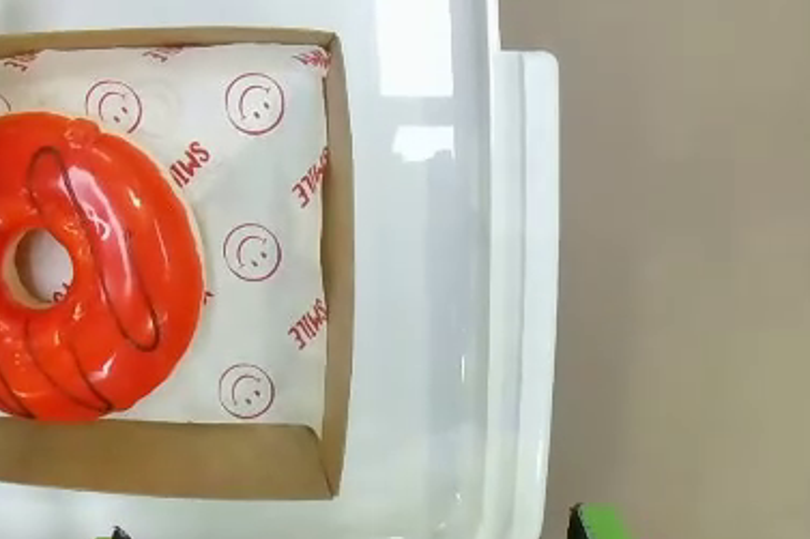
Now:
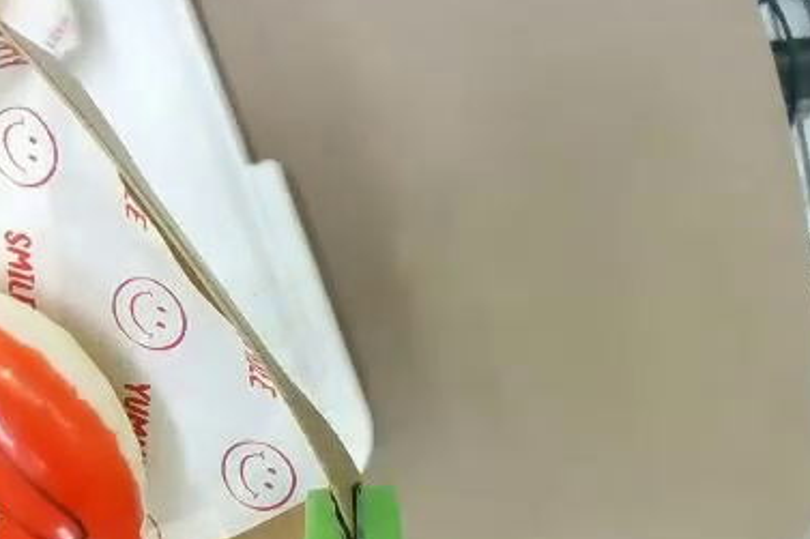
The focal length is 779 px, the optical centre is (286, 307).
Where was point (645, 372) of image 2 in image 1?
out of view
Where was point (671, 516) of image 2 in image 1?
out of view
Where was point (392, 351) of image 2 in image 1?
[583, 414]
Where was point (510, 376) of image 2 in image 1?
[717, 484]
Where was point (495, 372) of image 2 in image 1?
[702, 474]
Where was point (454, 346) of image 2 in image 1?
[668, 427]
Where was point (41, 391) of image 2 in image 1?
moved
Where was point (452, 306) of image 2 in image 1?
[689, 366]
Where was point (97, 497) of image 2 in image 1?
moved
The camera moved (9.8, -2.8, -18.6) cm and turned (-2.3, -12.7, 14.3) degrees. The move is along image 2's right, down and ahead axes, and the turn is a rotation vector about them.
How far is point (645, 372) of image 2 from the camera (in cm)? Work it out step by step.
Match in image 1: out of view, so can't triangulate
Depth by eye ≈ 37.3 cm
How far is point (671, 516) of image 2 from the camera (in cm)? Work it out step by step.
Match in image 1: out of view, so can't triangulate
Depth by eye ≈ 39.7 cm
